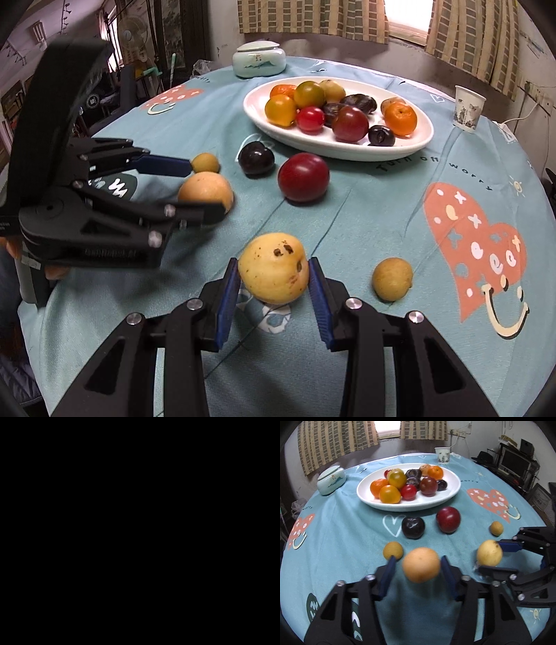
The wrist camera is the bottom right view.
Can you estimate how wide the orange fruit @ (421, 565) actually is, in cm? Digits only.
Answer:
4.3
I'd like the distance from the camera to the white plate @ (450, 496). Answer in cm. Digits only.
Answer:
17.3
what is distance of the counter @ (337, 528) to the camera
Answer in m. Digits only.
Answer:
0.171
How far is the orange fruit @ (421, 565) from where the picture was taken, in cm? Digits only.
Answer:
10.7
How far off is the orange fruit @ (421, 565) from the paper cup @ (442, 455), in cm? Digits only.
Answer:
46.2
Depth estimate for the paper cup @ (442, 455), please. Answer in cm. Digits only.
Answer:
37.2
